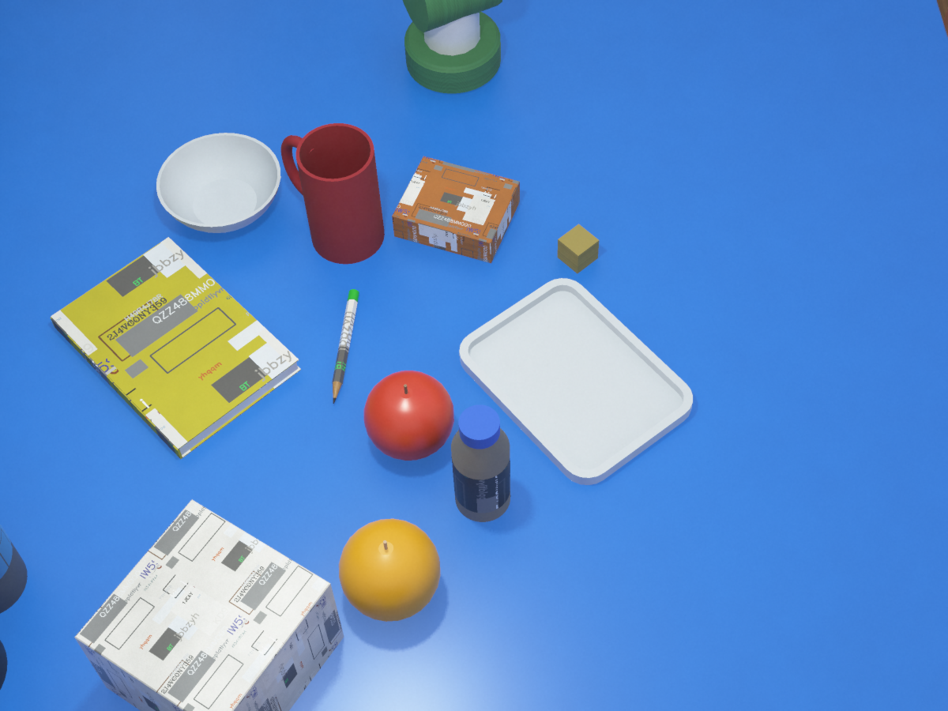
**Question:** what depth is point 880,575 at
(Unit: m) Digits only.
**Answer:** 1.09

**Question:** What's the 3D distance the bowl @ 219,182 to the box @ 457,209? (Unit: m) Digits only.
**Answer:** 0.23

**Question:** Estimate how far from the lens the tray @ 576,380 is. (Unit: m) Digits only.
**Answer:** 1.19

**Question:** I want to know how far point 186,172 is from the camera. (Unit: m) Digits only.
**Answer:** 1.32

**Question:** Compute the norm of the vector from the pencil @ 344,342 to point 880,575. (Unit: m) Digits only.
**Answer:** 0.47

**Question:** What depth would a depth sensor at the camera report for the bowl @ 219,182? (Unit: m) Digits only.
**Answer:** 1.33

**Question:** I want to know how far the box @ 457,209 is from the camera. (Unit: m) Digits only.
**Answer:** 1.27

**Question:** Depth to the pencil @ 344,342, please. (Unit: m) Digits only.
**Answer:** 1.21

